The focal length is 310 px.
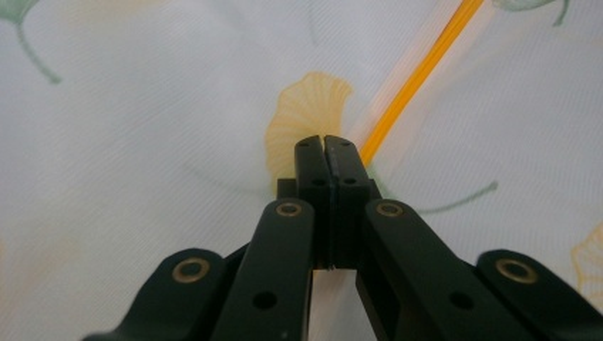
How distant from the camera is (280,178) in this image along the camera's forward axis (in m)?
0.108

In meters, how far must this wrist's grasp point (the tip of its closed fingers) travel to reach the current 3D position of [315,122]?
0.020

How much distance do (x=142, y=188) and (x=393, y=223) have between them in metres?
0.088

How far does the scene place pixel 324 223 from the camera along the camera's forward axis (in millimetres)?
80

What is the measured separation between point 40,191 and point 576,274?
0.196 m

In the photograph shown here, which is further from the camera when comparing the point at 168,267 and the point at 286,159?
the point at 286,159

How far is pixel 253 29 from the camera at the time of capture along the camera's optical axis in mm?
131

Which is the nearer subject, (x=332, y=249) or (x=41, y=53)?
(x=332, y=249)

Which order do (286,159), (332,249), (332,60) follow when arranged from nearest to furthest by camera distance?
(332,249), (286,159), (332,60)

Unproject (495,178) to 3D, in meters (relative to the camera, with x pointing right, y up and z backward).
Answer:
(0.077, -0.003, -0.122)

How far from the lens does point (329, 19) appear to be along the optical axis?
0.443ft

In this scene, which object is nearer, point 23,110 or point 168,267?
point 168,267

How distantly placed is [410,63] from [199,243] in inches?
4.40

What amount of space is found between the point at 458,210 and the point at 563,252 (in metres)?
0.043

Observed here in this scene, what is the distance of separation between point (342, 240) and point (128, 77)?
0.104m

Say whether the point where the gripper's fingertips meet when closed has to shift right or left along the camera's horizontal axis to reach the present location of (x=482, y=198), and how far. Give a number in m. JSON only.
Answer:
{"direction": "right", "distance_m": 0.060}

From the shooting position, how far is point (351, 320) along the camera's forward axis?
0.103 metres

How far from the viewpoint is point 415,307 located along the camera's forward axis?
4.9 centimetres

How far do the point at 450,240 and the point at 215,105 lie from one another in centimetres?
10.2

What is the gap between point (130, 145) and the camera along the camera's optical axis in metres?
0.113

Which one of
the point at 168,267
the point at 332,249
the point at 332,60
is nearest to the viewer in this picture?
the point at 168,267

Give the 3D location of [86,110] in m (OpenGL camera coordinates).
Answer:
(-0.082, 0.023, -0.116)

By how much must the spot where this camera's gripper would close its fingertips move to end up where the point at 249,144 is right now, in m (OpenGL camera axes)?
(-0.030, 0.012, -0.006)

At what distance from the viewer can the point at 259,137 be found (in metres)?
0.115

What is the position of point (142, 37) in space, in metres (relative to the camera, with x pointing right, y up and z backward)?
(-0.065, 0.055, -0.126)

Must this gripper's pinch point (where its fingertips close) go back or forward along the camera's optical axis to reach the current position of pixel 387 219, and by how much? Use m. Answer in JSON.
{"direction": "back", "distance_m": 0.043}

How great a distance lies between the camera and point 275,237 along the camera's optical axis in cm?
6.2
